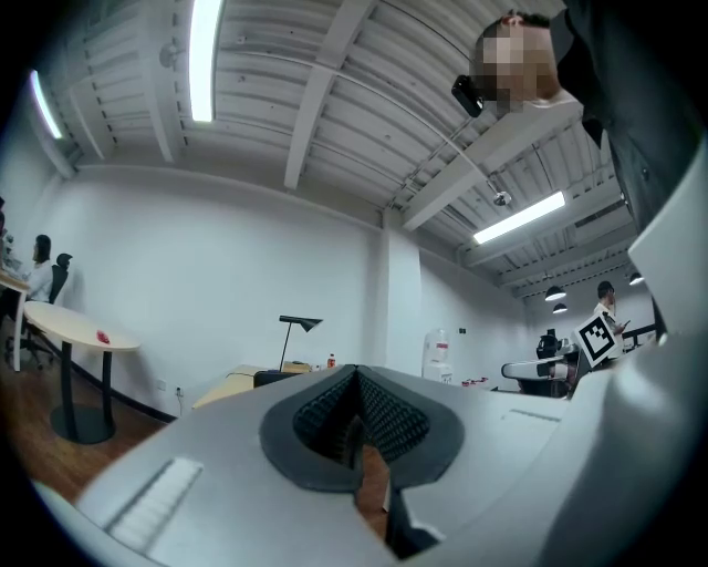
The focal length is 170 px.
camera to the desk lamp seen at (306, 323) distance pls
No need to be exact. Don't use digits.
one hundred thirteen centimetres
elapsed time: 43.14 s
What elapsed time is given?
The elapsed time given is 43.14 s.
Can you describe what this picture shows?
A wide-angle view from a gripper shows a white-walled workspace with a beamed ceiling and bright lights, a round-based table, a desk lamp, and a few people around the room.
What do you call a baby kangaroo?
A joey.
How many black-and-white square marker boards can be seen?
There is one black-and-white square marker board.
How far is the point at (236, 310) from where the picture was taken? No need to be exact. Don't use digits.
one hundred thirty-six centimetres
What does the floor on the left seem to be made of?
The floor appears to be wood or a wood-look material.
